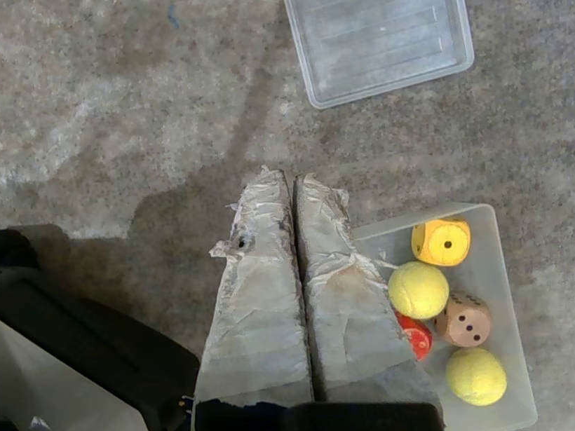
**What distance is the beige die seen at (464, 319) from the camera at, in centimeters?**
Close to 52.9 centimeters.

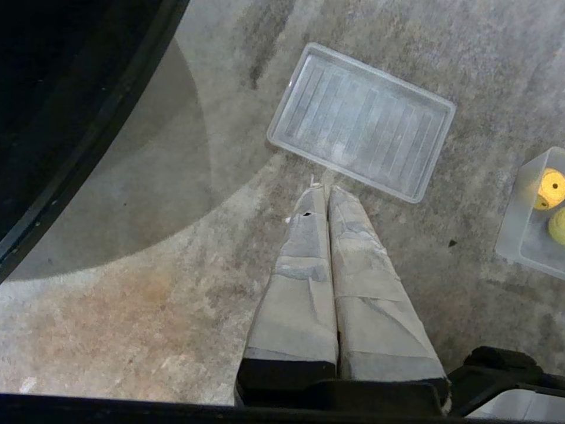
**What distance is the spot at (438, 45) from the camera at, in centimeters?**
Close to 66.0 centimeters.

